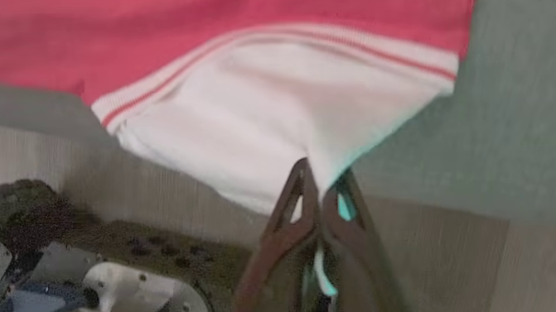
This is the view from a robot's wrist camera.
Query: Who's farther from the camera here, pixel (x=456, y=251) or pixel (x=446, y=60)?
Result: Pixel (x=456, y=251)
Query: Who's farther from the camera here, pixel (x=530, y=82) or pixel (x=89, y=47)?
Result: Pixel (x=89, y=47)
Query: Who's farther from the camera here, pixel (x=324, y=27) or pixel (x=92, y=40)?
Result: Pixel (x=92, y=40)
